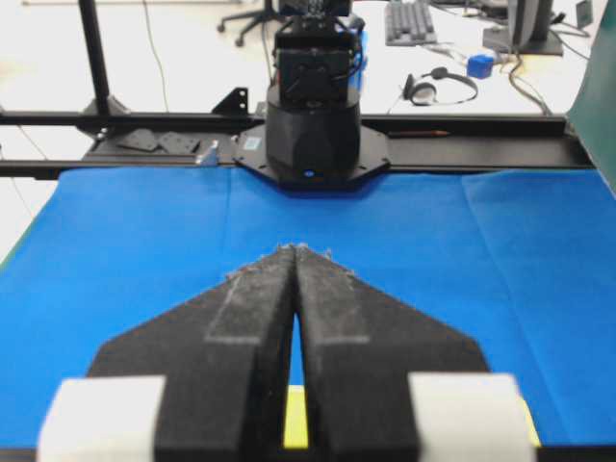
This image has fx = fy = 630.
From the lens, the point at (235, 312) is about 4.1 in away.
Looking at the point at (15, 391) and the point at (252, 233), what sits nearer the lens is the point at (15, 391).
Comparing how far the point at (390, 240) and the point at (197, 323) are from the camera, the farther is the point at (390, 240).
